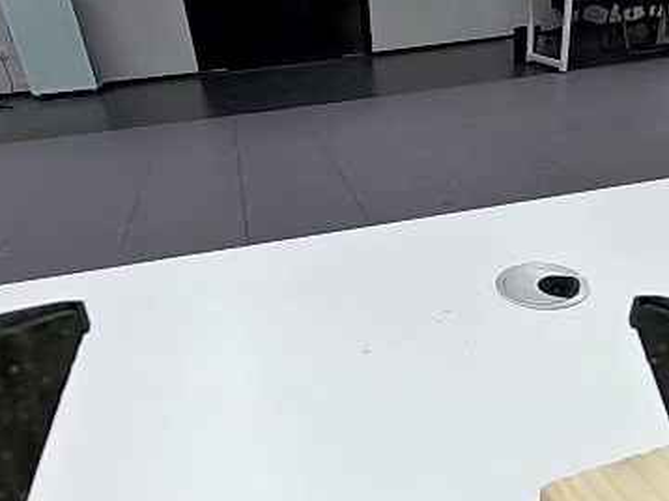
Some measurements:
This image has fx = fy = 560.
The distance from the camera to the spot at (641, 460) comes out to 0.214 m.
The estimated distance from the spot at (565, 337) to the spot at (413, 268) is 0.141 m.
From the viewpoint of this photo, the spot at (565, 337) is 0.341 m away.
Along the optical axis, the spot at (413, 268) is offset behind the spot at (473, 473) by 0.197 m.
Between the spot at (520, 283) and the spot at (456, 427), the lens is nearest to the spot at (456, 427).
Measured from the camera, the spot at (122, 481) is 0.280 m away.
